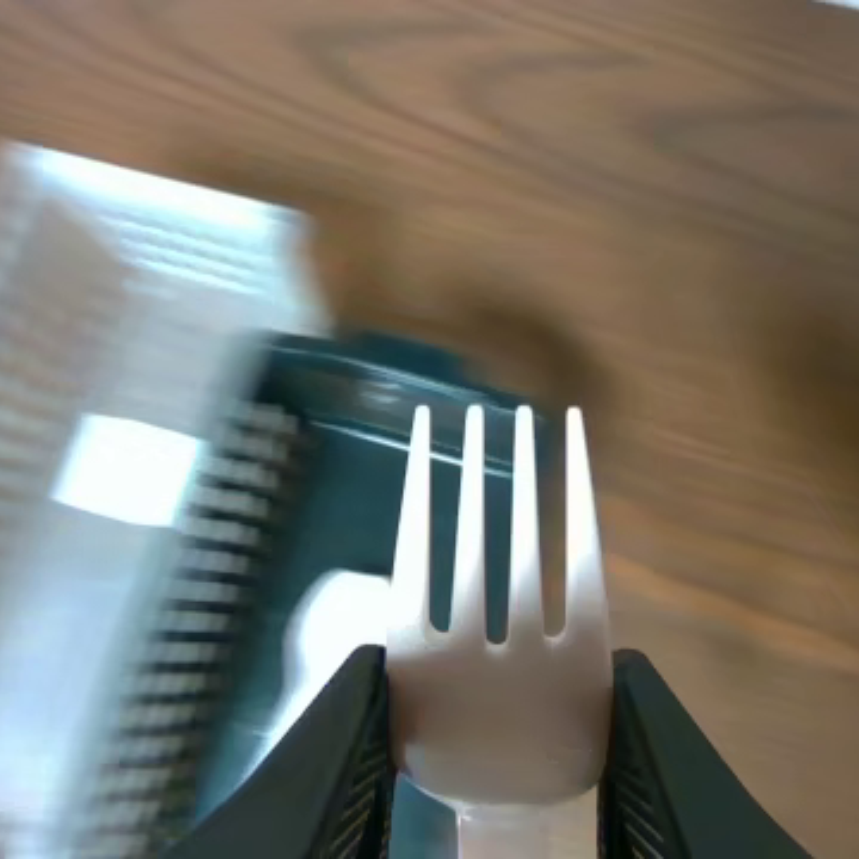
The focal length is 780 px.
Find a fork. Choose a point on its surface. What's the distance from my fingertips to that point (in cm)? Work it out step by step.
Where the fingertips would meet: pixel (492, 710), depth: about 9.5 cm
Fork: pixel (497, 705), depth: about 8.8 cm
Ahead = object depth - fingertip depth = 8.8 - 9.5 = -0.7 cm
Right of the fingertips: about 0.1 cm
Down from the fingertips: about -0.3 cm
Distance = sqrt(ahead^2 + right^2 + down^2) = sqrt((-0.7)^2 + 0.1^2 + (-0.3)^2) = 0.8 cm
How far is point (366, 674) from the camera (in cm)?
8.8
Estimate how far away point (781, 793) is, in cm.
33.0
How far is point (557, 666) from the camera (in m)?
0.088
